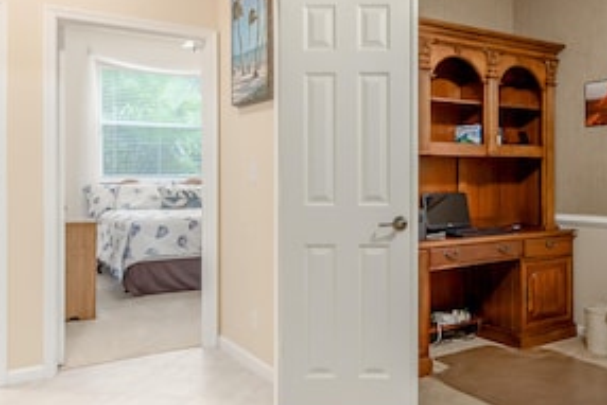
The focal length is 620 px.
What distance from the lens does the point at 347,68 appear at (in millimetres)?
2896

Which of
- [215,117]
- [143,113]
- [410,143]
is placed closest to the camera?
[410,143]

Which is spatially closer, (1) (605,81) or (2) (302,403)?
(2) (302,403)

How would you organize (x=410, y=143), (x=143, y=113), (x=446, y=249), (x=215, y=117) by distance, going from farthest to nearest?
(x=143, y=113)
(x=215, y=117)
(x=446, y=249)
(x=410, y=143)

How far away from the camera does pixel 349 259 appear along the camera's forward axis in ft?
9.70

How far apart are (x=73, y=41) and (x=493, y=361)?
5.85 m

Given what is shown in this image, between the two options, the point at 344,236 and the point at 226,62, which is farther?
the point at 226,62

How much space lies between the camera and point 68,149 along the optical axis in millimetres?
7468

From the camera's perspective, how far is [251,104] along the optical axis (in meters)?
3.81

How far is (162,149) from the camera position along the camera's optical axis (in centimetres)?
799

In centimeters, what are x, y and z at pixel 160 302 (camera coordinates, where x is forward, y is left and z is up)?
(581, 115, -84)

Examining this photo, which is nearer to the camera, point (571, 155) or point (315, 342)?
point (315, 342)

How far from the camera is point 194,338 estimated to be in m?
4.65

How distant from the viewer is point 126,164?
7816 millimetres

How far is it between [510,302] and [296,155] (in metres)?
1.96

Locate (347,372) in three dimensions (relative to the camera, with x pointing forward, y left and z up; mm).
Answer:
(2978, -224, -787)

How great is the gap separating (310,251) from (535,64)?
7.44 ft

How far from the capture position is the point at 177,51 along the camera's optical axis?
7.89 m

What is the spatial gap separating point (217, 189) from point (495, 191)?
1.97m

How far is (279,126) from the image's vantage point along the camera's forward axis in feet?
9.70

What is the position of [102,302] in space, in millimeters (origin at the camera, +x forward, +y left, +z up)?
(5852, 1614, -826)

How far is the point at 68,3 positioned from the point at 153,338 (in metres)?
2.24

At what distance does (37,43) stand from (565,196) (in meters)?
3.46
